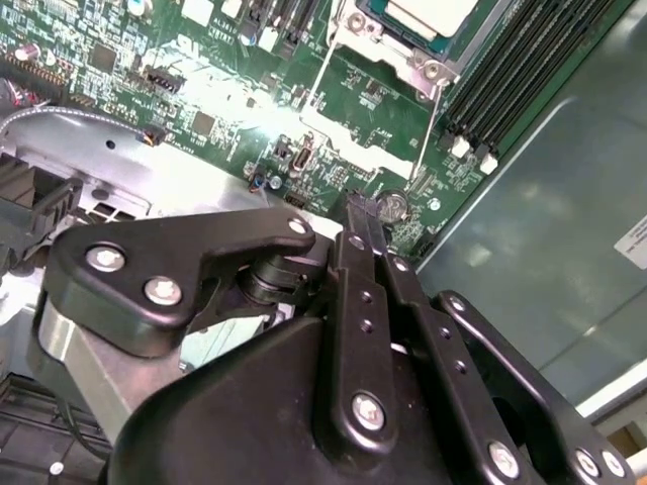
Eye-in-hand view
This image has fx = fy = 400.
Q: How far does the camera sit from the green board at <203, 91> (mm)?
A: About 218 millimeters from the camera.
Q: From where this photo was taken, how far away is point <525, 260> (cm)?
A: Point <525, 260> sits about 19.2 centimeters away.
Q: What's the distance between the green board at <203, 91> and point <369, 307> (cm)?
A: It comes to 17.5 centimeters.
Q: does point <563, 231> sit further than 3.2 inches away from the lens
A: yes
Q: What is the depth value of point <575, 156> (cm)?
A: Approximately 19.0 centimeters.
